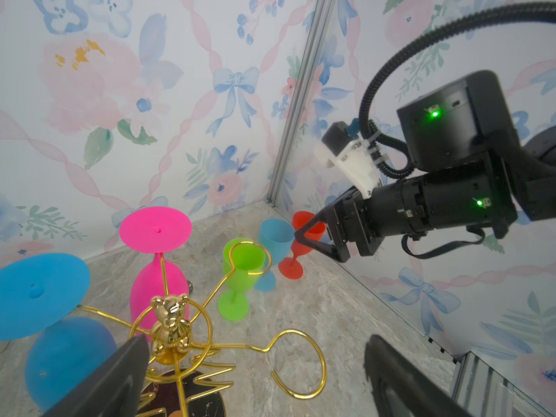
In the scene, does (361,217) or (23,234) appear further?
(23,234)

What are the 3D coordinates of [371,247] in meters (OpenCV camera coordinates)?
(0.104, 0.041, 0.272)

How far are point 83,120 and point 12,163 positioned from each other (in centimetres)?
13.1

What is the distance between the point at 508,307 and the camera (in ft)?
1.845

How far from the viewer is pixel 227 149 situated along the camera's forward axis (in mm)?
693

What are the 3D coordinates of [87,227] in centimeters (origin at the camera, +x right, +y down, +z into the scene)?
(-44.6, 4.1, 50.5)

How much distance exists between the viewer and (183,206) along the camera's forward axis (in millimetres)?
681

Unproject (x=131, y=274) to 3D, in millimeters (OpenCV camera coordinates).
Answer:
(-349, 147, 524)

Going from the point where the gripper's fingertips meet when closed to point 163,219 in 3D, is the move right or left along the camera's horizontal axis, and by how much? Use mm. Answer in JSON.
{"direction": "left", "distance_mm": 130}

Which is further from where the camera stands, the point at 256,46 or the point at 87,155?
the point at 256,46

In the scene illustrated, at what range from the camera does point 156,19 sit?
420 mm

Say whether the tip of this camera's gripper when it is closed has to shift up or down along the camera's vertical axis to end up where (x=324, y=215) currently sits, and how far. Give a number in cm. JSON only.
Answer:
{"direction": "up", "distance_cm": 4.3}

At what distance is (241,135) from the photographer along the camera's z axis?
705 mm

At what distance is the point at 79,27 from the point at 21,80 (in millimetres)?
120

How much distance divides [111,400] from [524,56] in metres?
0.692

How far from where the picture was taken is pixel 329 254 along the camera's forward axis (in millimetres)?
294

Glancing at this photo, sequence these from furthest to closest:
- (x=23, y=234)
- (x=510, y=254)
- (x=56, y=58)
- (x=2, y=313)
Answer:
1. (x=510, y=254)
2. (x=23, y=234)
3. (x=56, y=58)
4. (x=2, y=313)

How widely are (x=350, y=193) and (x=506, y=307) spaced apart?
21.53 inches

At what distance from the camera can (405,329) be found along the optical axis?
631mm

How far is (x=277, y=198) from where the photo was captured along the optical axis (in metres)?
0.974

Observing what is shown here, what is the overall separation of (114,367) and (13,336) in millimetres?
158

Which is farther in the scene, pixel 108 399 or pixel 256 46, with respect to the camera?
pixel 256 46

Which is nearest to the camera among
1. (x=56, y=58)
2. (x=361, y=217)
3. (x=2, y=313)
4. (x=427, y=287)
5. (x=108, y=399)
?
(x=108, y=399)

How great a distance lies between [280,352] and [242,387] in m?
0.102

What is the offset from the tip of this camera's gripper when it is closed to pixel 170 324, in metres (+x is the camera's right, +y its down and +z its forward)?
(-0.074, 0.031, 0.076)

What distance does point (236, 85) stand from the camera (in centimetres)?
60.8

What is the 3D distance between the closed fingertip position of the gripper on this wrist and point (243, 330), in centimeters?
46.0
